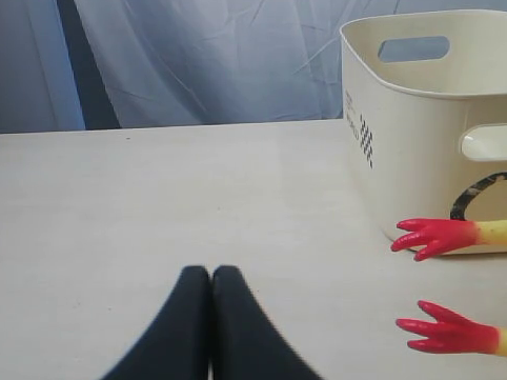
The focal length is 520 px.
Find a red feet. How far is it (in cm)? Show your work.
Location: (454, 334)
Endpoints: (442, 353), (452, 312)
Size in pixels = √((452 − 442)² + (353 − 312)²) = 42 px
Physical size ≈ 2.1 cm
Depth = focal length × physical size / size in pixels = 520 × 2.1 / 42 = 26.0 cm
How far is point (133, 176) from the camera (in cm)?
59.1
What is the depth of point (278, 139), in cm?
64.4
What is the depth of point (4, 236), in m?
0.505
